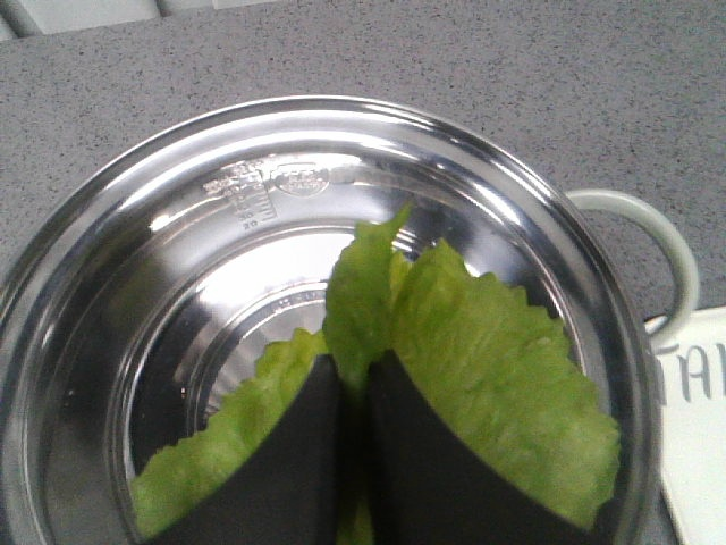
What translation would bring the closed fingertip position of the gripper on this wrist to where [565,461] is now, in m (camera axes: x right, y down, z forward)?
(0.046, 0.015, 0.001)

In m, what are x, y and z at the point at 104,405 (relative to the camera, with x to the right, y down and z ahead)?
(-0.113, 0.073, 0.263)

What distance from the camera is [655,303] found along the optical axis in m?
0.34

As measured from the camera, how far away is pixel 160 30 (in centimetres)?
45.1

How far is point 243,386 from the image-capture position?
147mm

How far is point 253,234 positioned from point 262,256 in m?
0.01

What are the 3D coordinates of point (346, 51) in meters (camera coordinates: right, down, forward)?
(-0.003, -0.153, 0.436)

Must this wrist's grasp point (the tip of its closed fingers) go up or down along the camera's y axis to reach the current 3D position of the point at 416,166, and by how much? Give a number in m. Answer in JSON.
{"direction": "up", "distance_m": 0.066}

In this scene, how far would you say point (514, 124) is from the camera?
399mm

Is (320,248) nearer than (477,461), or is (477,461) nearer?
(477,461)

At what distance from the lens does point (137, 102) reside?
1.384 feet

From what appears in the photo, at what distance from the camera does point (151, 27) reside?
453 millimetres

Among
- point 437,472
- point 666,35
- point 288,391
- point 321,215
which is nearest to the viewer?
point 437,472

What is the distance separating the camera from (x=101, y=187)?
0.772 ft

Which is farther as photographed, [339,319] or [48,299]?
[48,299]

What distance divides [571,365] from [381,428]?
6.4 centimetres

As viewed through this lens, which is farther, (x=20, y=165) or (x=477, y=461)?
(x=20, y=165)

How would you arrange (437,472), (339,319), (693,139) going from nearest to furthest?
(437,472), (339,319), (693,139)

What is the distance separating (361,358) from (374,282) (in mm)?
16

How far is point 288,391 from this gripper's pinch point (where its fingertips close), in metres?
0.02

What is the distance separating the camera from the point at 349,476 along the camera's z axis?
0.11m

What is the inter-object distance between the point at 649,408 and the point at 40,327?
0.737ft

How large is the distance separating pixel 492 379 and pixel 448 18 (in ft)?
1.26

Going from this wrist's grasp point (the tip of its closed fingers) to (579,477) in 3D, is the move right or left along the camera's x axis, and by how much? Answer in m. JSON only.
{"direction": "right", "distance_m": 0.048}

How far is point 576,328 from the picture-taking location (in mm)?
207

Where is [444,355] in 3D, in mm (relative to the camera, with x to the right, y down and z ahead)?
(22, 25, 132)

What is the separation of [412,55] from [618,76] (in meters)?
0.15
